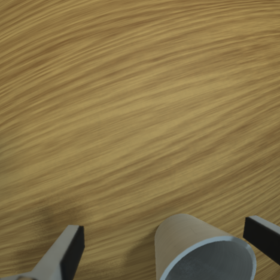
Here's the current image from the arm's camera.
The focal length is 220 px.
distance from point (25, 133) to the cup at (202, 268) is roughly 202mm
Given the cup at (202, 268) and point (267, 276), the farther one from the lens is point (267, 276).
From the viewpoint of this photo, point (25, 133) is 182mm away.
As far as I can tell, point (242, 173) is 199mm from the camera.
Weighing point (159, 273) against point (125, 71) for camera distance, the nearer is point (159, 273).
Going straight from point (267, 276) to point (242, 173) covers 146mm.
Relative to the camera, point (57, 131) sits at a depth of 184mm.
